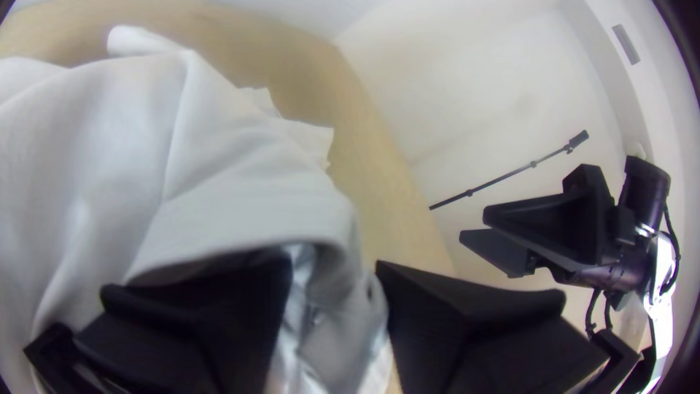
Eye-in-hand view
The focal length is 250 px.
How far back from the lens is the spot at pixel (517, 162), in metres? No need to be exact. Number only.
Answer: 1.22
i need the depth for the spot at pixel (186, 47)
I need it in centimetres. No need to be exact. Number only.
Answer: 16
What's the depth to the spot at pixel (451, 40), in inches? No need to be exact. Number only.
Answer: 38
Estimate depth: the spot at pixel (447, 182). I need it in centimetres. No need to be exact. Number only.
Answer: 148
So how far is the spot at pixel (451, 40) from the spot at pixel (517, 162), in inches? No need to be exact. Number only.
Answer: 32
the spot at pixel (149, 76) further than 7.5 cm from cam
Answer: Yes
